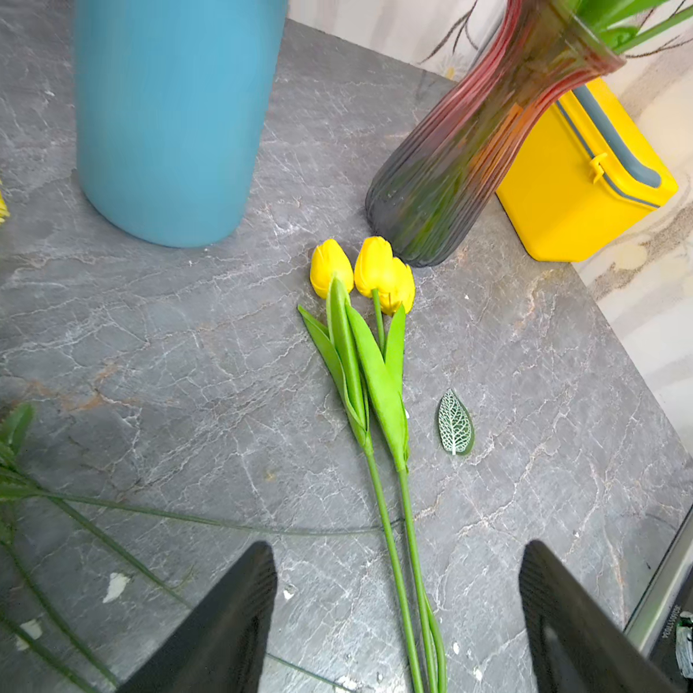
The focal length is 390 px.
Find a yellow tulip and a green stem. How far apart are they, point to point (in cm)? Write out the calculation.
Yellow tulip: pixel (374, 272), depth ~ 29.8 cm
Green stem: pixel (28, 578), depth ~ 15.6 cm
Gap across the image ~ 19.3 cm
Depth gap = 29.8 - 15.6 = 14.2 cm
Total distance = sqrt(gap across the image**2 + depth gap**2) = sqrt(19.3**2 + 14.2**2) = 24.0 cm
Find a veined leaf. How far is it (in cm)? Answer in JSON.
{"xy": [455, 422], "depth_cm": 32.1}
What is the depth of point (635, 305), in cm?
60.9
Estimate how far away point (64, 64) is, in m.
0.28
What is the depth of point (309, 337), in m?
0.29
